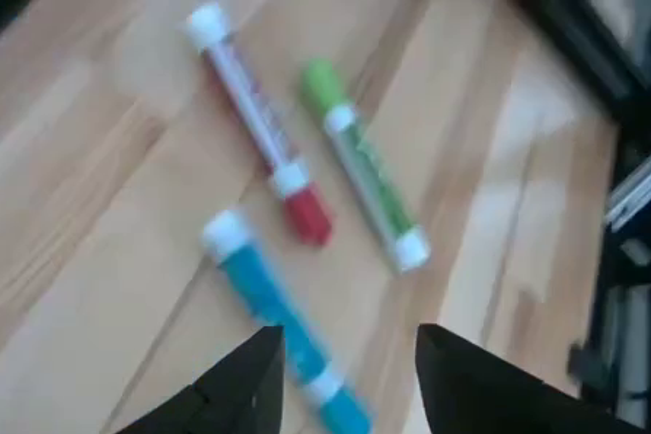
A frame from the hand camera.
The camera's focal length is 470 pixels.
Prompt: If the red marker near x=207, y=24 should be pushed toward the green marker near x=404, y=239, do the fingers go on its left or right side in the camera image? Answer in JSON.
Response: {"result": "left"}

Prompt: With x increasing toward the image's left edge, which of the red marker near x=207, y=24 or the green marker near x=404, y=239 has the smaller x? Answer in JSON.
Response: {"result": "the green marker"}

